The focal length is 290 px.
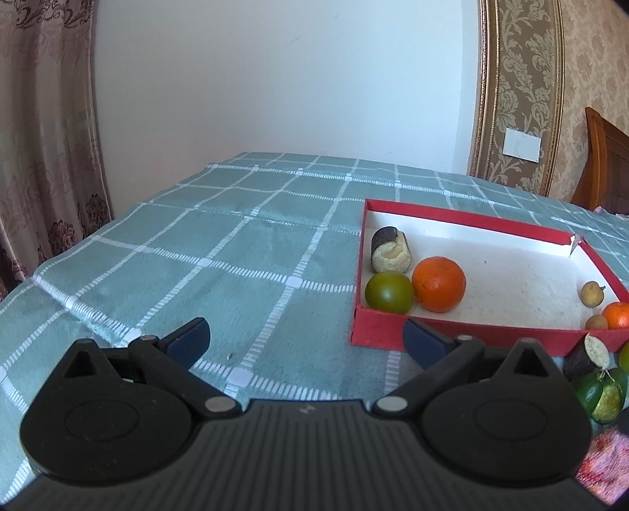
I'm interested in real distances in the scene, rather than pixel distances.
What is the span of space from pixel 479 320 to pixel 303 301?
143 millimetres

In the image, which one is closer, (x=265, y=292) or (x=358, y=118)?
(x=265, y=292)

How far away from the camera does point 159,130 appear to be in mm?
788

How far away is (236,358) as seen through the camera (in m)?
0.173

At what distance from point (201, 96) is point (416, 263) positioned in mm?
794

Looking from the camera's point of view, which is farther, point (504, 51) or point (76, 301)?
point (504, 51)

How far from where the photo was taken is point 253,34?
2.184ft

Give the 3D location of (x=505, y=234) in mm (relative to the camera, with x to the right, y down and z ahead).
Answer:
(243, -18, 300)

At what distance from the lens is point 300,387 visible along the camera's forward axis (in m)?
0.157

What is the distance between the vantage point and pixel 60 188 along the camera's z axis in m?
0.648

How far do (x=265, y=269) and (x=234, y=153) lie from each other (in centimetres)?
68.1

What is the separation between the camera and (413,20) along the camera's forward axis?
63.3 centimetres

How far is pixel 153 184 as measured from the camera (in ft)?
2.862

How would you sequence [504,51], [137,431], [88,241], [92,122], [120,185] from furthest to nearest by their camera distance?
[120,185] > [92,122] > [504,51] > [88,241] > [137,431]

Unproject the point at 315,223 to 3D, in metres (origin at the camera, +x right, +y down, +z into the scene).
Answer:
(0.010, -0.031, 0.349)

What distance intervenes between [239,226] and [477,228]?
11.05 inches

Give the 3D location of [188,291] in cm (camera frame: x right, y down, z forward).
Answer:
(-9.8, 3.5, 22.8)

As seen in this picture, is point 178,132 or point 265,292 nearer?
point 265,292

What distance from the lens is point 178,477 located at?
36mm

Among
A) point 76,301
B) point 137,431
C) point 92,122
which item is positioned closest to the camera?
point 137,431

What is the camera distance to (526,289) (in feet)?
0.759

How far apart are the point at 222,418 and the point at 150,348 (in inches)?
1.65

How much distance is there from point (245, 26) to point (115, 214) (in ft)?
2.559
